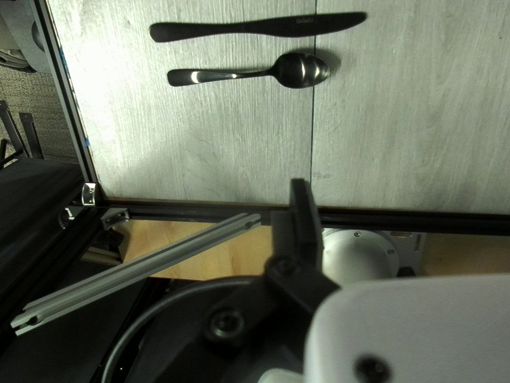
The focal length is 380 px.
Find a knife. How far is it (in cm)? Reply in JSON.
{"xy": [304, 26], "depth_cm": 41.4}
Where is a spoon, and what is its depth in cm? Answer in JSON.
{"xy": [299, 69], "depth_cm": 42.3}
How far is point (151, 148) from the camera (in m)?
0.523
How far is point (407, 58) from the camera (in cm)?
41.8
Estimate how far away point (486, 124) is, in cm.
44.3
